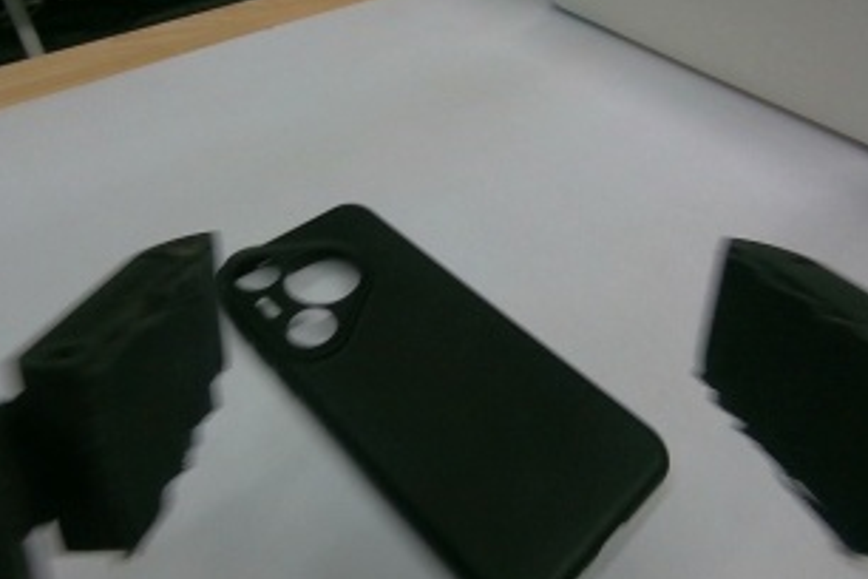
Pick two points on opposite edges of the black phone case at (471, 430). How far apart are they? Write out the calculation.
Physical size ≈ 15.9 cm
Edge pixels: (262, 244), (602, 546)
Size in pixels = √((602 − 262)² + (546 − 244)²) = 455 px
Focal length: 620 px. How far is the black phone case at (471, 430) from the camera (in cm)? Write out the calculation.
Distance from the camera = focal length × physical size ÷ size in pixels = 620 × 15.9 ÷ 455 = 21.7 cm
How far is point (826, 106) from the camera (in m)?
0.327
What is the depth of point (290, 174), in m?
0.301
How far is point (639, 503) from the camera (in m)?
0.182
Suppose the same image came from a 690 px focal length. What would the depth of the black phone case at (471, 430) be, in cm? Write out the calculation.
Distance from the camera = focal length × physical size ÷ size in pixels = 690 × 15.9 ÷ 455 = 24.1 cm
